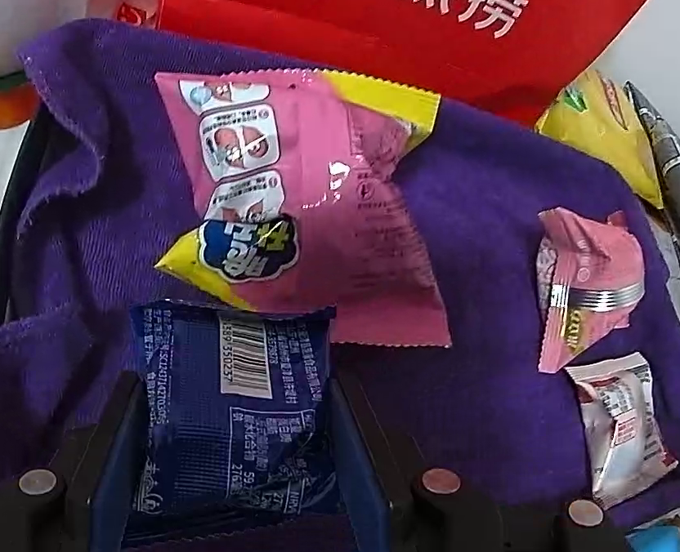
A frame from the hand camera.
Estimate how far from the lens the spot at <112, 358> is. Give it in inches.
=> Its depth is about 5.6 in.
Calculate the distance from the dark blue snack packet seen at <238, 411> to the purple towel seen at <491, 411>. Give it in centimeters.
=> ~12.8 cm
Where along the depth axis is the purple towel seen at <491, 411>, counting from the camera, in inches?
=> Somewhere near 7.9 in.
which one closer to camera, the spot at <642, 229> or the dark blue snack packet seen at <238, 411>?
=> The dark blue snack packet seen at <238, 411> is in front.
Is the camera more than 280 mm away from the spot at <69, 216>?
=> No.
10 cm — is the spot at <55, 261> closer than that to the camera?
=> No.
